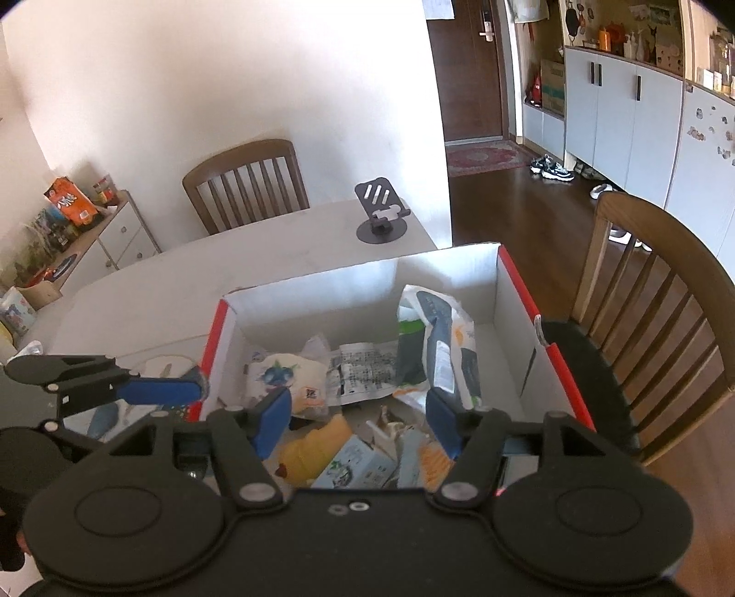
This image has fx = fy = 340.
(1) Point to a low cabinet.
Solution: column 115, row 239
(2) Can you see the table?
Solution: Yes.
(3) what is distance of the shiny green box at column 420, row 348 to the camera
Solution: I can't find the shiny green box in this picture.
(4) Depth of pixel column 372, row 280 from the viewer?
Solution: Along the camera's viewing axis, pixel column 372, row 280 is 12.7 inches out.
(5) What's the z-distance of pixel column 163, row 188 from the camera?
Solution: In this image, the depth of pixel column 163, row 188 is roughly 45.8 inches.
(6) is there a black phone stand here
Solution: Yes.
